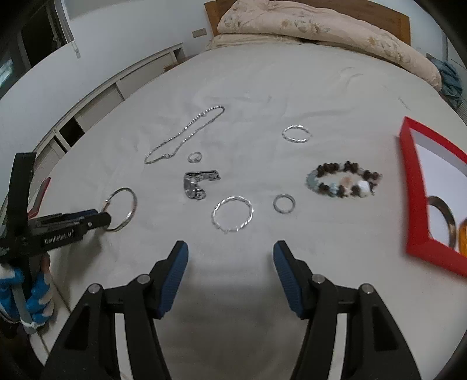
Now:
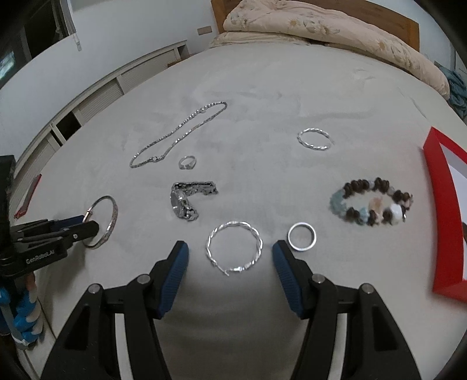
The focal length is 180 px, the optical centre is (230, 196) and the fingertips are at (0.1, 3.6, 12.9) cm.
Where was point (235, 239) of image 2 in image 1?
[234, 208]
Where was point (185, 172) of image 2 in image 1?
[194, 165]
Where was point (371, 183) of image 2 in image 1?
[341, 165]
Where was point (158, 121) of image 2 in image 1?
[163, 124]
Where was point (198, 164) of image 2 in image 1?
[203, 158]
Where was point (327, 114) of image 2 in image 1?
[311, 113]
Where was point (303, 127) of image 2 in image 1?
[288, 125]
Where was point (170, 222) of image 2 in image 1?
[183, 202]
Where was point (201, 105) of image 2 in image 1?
[202, 109]
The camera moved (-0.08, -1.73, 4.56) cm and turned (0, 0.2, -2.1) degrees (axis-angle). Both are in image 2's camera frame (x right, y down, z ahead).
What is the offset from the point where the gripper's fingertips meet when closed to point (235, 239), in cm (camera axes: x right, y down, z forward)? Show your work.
In image 1: (234, 208)
Lens distortion: small
Corrected for the turn = (234, 208) rotated by (0, -0.2, 2.1) degrees = (233, 208)
Disparity in y = 208 - 239 = -31 px
Pixels from centre = 208 - 196 = 12 px
Depth = (focal length * move down - pixels from centre * move ahead) / disparity = (180 * (-1.73) - 12 * 4.56) / (-31) = (-311.4 - 54.72) / (-31) = -366.12 / (-31) = 11.8 cm
Right of the camera = (x - centre x) * depth / focal length = (235 - 230) * 11.8 / 180 = 0.3 cm
Down from the camera = (y - centre y) * depth / focal length = (239 - 196) * 11.8 / 180 = 2.8 cm
From the fingertips = (right, down, depth) - fingertips = (0.3, 2.8, 11.8) - (0.1, 3.6, 12.9) = (0.2, -0.8, -1.1) cm
Between the fingers? maybe
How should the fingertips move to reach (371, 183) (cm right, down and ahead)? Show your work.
In image 1: (341, 165)
Lens distortion: too large to triangulate
Estimated depth ≈ 12.1 cm
Right of the camera ≈ 12.2 cm
Down from the camera ≈ -1.1 cm
From the fingertips = (right, down, depth) - fingertips = (12.2, -1.1, 12.1) - (0.1, 3.6, 12.9) = (12.1, -4.7, -0.8) cm
Between the fingers? no
